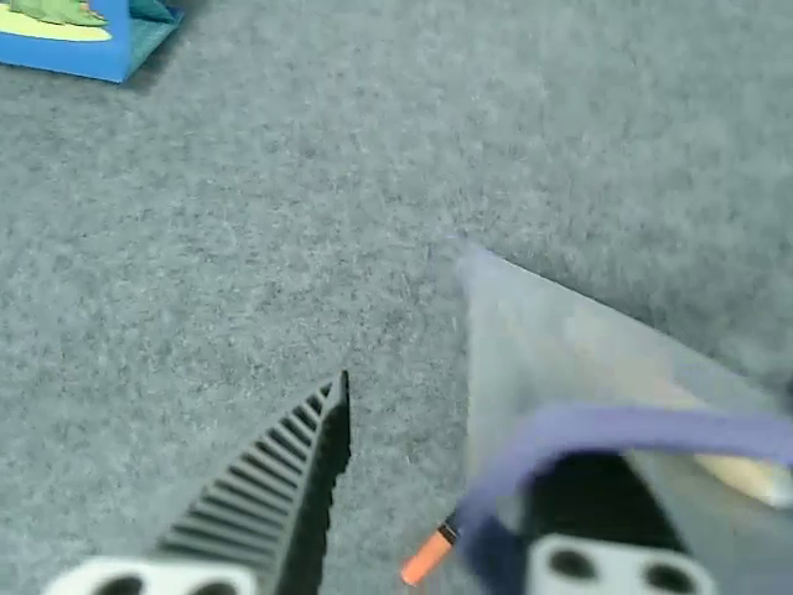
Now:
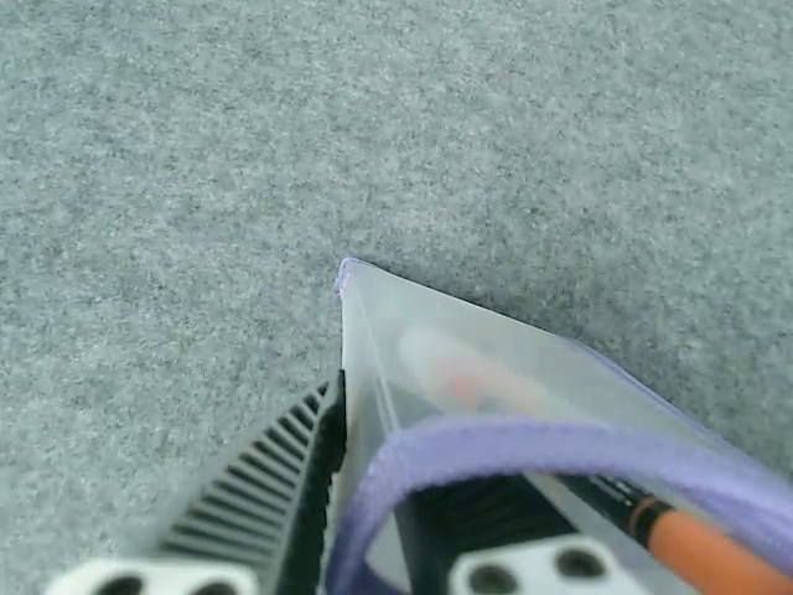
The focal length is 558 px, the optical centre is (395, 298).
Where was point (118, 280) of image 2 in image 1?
[220, 367]
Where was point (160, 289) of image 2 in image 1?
[256, 368]
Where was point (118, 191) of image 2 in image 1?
[211, 290]
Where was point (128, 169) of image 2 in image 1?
[217, 270]
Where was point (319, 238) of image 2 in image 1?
[389, 298]
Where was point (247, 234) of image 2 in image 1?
[324, 306]
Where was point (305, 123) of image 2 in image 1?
[361, 201]
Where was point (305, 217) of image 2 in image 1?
[374, 282]
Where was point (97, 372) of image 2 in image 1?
[211, 451]
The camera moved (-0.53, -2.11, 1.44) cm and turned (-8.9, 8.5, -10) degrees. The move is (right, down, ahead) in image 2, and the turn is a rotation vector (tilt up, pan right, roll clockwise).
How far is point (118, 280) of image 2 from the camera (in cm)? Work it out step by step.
Same point in image 1: (220, 367)
Lens distortion: small
Without the rotation = (220, 367) rotated by (8.9, -8.5, 10) degrees = (122, 241)
Shift in y = 241 - 280 = -39 px
Pixels from centre = 241 - 298 = -57 px
Depth = (focal length * move down - pixels from centre * move ahead) / shift = (558 * (-2.11) - (-57) * 1.44) / (-39) = (-1177.38 - (-82.08)) / (-39) = -1095.3 / (-39) = 28.1 cm
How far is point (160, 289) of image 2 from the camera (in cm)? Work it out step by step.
Same point in image 1: (256, 368)
Lens distortion: small
Without the rotation = (256, 368) rotated by (8.9, -8.5, 10) degrees = (162, 249)
Shift in y = 249 - 289 = -40 px
Pixels from centre = 249 - 298 = -49 px
Depth = (focal length * move down - pixels from centre * move ahead) / shift = (558 * (-2.11) - (-49) * 1.44) / (-40) = (-1177.38 - (-70.56)) / (-40) = -1106.82 / (-40) = 27.7 cm
